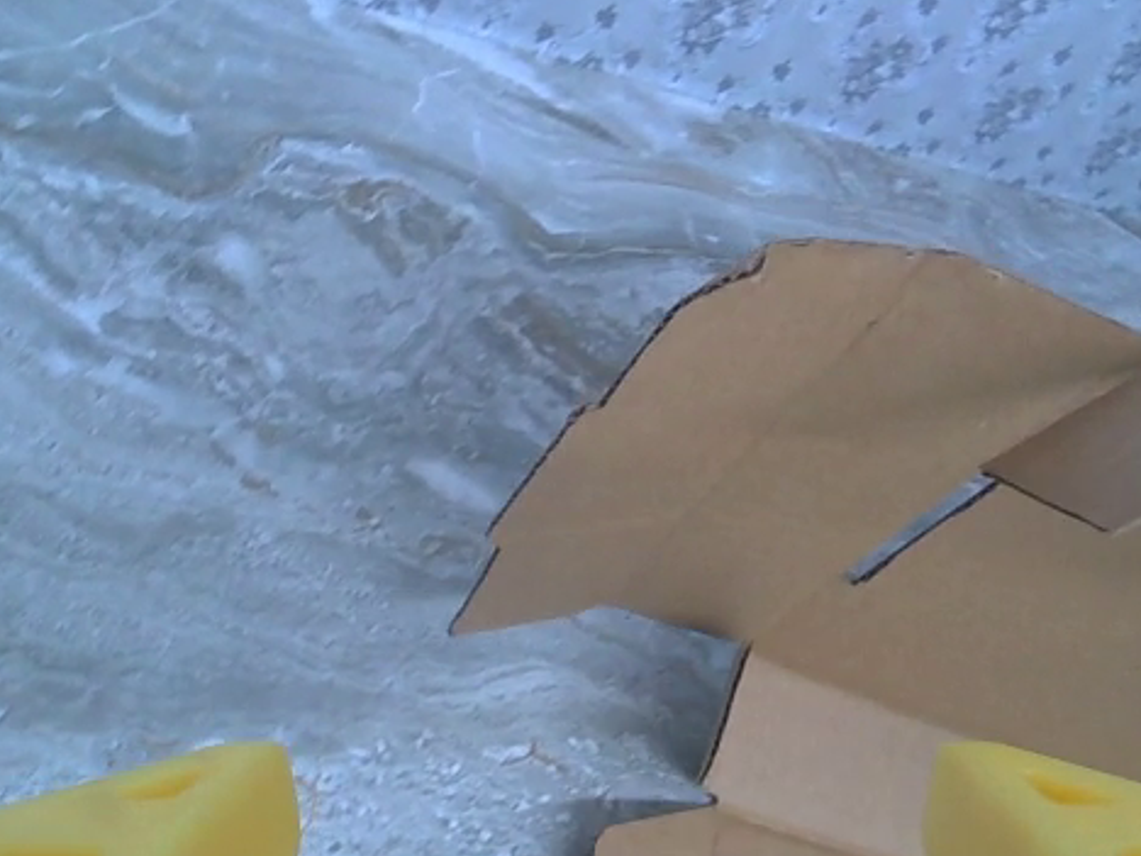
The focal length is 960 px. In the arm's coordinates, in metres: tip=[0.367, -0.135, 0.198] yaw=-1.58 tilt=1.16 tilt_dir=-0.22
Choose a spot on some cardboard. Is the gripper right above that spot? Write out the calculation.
Cardboard: at (1139, 610)
Spot straight below the gripper: below the image
Error right in the image ≈ 0.193 m
Error up in the image ≈ 0.095 m
Image right, in the arm's axes = (cos(yaw), sin(yaw)) = (cos(-1.58), sin(-1.58)) = (-0.009, -1.000)
Image up, in the arm's axes = (-sin(yaw), cos(yaw)) = (1.000, -0.009)
Move = error right × image right + error up × image up = 0.193 × (-0.009, -1.000) + 0.095 × (1.000, -0.009) = (0.093, -0.194) m
Goal = tip + move = (0.367, -0.135) + (0.093, -0.194) = (0.460, -0.329) m
Distance to move = √(0.093² + (-0.194)²) = 0.215 m
Lined up (within 0.02 m)? 0.215 ≥ 0.02, so no
